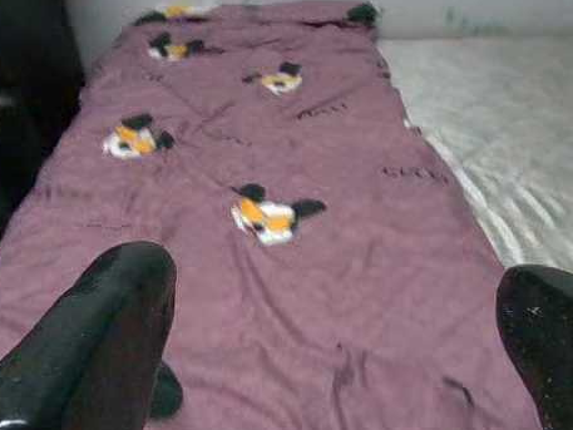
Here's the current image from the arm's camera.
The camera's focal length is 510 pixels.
What's the camera's distance to the point at column 47, row 253 in inches?
~25.5 inches.

From where this photo was taken, how far away is the point at column 42, row 349 in inches?
~2.5 inches.

I want to know how far the point at column 331, row 132 is from the camera. Use inches.
~34.5 inches.

How far does the camera sit from the point at column 495, row 242 in inches?
~26.0 inches.

Does the point at column 420, row 119 appear deeper in the image than the point at column 366, row 182? True or false?
True.

Along the viewing direction, how far away is the point at column 306, row 109 in inches?
~37.5 inches.

Not the pixel distance, the real one: how far is the point at column 495, row 242 from the point at column 420, row 119 in inches?
~14.9 inches.

